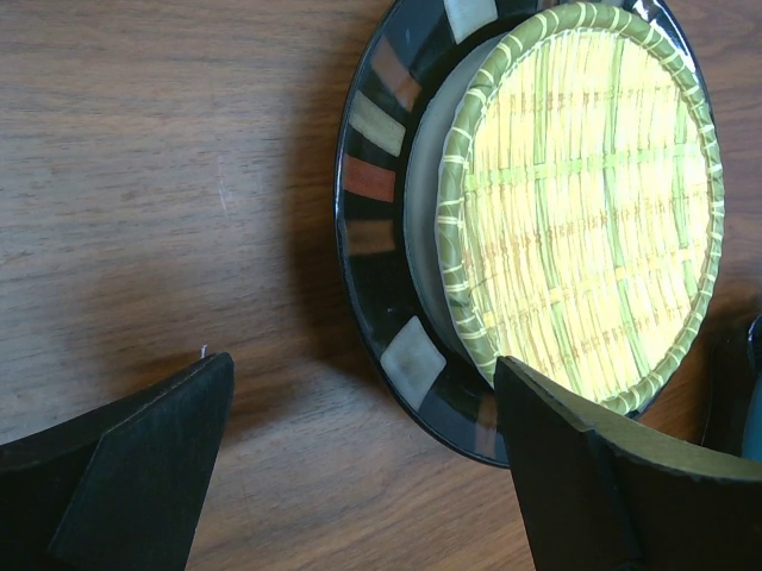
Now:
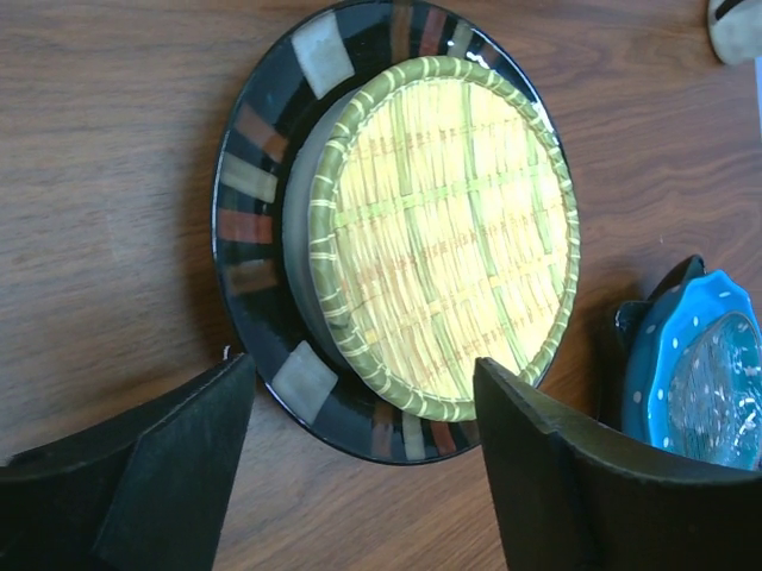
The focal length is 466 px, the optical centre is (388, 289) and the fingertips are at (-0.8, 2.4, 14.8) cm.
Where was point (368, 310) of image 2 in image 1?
[488, 290]
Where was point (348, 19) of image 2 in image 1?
out of view
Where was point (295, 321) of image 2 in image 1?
[409, 293]
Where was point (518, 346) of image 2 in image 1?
[640, 350]
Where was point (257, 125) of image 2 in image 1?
[392, 64]
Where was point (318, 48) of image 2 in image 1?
out of view
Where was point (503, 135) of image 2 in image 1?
[651, 105]
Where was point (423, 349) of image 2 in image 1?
[539, 340]
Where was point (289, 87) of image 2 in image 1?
[428, 26]
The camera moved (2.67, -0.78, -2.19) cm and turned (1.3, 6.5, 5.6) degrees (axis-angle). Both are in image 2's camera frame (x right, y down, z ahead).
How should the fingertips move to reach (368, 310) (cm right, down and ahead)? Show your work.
In image 1: (488, 290)
Lens distortion: small
Without the rotation = (488, 290) rotated by (-1.3, -6.5, -5.6) degrees = (434, 293)
Parallax in x = 434 - 368 = 66 px
Pixels from centre = 434 - 388 = 46 px
Depth = (focal length · move right - pixels from centre · move ahead) / parallax = (466 · 2.67 - 46 · (-2.19)) / 66 = (1244.22 - (-100.74)) / 66 = 1344.96 / 66 = 20.4 cm
Right of the camera = (x - centre x) · depth / focal length = (368 - 388) · 20.4 / 466 = -0.9 cm
Down from the camera = (y - centre y) · depth / focal length = (310 - 289) · 20.4 / 466 = 0.9 cm
From the fingertips = (right, down, depth) - fingertips = (-0.9, 0.9, 20.4) - (-0.8, 2.4, 14.8) = (-0.1, -1.5, 5.6) cm
Between the fingers? no
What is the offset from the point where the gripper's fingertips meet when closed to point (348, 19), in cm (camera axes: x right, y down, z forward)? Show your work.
In image 1: out of view, so can't triangulate
Depth ≈ 19.6 cm
Right of the camera = (x - centre x) · depth / focal length = (348 - 388) · 19.6 / 466 = -1.7 cm
Down from the camera = (y - centre y) · depth / focal length = (19 - 289) · 19.6 / 466 = -11.4 cm
From the fingertips = (right, down, depth) - fingertips = (-1.7, -11.4, 19.6) - (-0.8, 2.4, 14.8) = (-0.9, -13.8, 4.8) cm
Between the fingers? no
